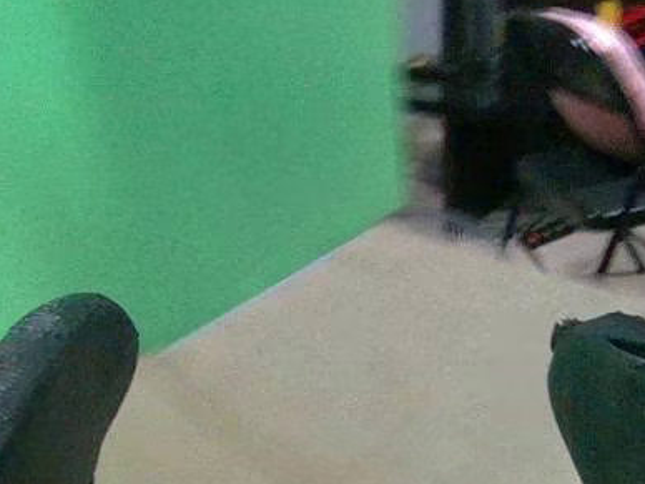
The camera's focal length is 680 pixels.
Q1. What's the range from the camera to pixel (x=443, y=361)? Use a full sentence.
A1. The distance between the camera and pixel (x=443, y=361) comes out to 35.6 centimeters.

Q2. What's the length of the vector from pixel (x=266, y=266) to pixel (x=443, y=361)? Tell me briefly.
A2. The straight-line distance between pixel (x=266, y=266) and pixel (x=443, y=361) is 15.0 centimeters.

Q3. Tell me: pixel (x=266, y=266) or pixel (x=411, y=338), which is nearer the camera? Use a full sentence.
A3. Out of pixel (x=266, y=266) and pixel (x=411, y=338), closest to the camera is pixel (x=411, y=338).

